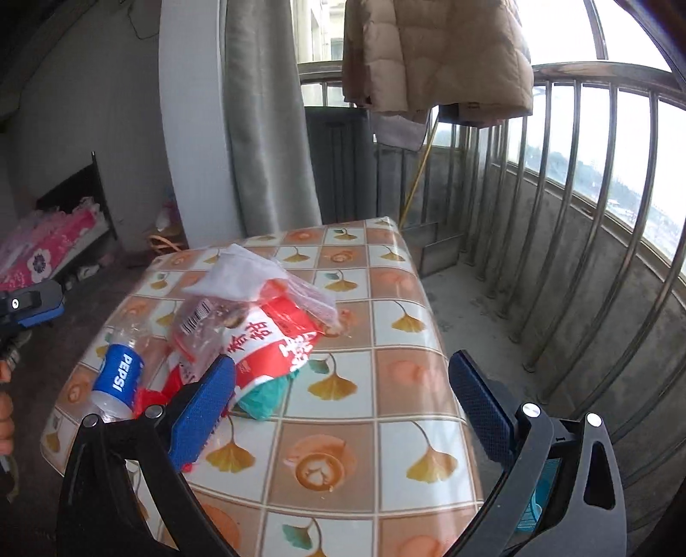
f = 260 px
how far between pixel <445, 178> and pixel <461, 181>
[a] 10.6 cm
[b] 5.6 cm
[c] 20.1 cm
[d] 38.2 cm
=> a
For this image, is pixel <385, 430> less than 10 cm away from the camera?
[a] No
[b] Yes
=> a
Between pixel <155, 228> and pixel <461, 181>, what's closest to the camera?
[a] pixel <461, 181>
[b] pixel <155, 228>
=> b
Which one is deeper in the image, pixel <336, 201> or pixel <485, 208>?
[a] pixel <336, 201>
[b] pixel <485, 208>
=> b
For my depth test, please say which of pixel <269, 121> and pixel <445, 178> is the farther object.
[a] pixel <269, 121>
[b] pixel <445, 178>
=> b
